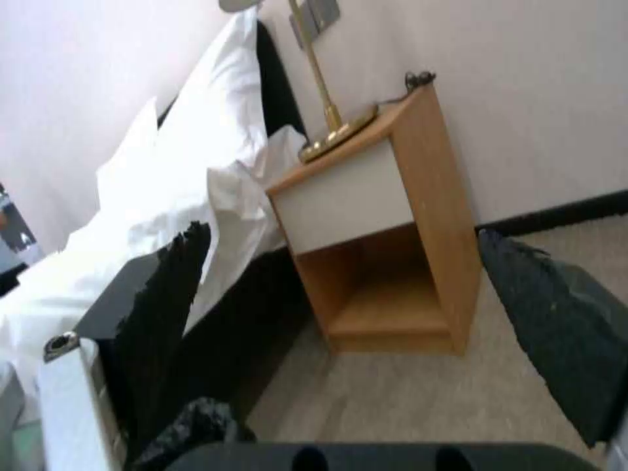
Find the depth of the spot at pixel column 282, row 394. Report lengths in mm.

971 millimetres

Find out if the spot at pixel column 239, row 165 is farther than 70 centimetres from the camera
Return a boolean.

True

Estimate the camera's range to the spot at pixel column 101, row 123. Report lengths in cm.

175.2 centimetres

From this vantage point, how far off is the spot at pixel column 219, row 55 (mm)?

1113 millimetres

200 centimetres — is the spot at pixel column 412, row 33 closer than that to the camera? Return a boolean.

True

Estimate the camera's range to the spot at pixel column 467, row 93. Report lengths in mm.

875 millimetres

